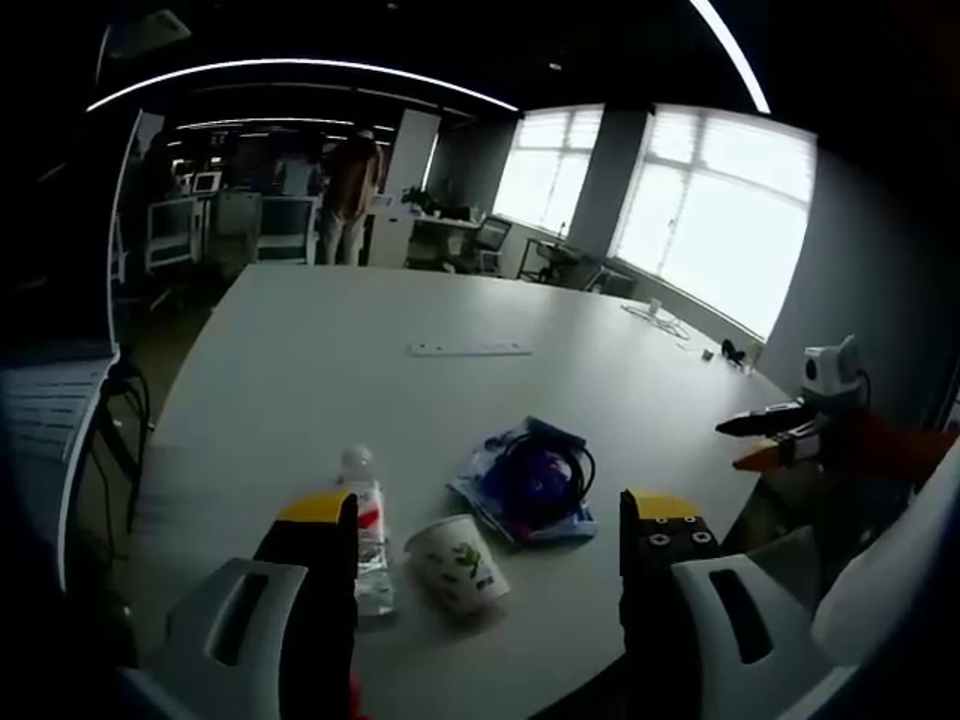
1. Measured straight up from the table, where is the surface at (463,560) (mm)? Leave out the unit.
59
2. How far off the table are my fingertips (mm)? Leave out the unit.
196
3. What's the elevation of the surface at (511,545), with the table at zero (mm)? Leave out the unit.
0
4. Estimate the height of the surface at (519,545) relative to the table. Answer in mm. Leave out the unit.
0
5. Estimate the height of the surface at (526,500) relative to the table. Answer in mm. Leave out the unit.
21
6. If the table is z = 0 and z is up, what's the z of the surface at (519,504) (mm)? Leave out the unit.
18
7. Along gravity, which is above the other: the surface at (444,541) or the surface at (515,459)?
surface at (444,541)
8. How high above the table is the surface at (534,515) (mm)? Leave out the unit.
17
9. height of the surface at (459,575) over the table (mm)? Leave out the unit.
53
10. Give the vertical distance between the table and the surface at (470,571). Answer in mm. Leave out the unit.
56
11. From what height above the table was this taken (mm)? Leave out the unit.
296
